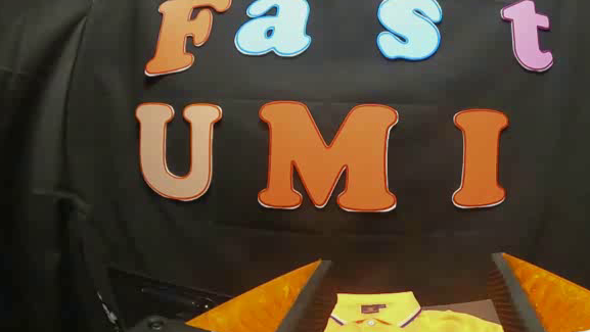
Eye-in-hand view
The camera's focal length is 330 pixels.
Need depth of pixel <259, 187> from the camera. Answer: Around 93.1 centimeters
Which is further off, pixel <280, 26> or pixel <540, 113>? Answer: Pixel <280, 26>
Find the distance between pixel <545, 28> and the camera. Answer: Around 69.2 centimeters
please estimate depth for pixel <262, 241> Answer: Around 94.0 centimeters
Which one's nearer, pixel <176, 215> or pixel <369, 183>? Answer: Pixel <369, 183>
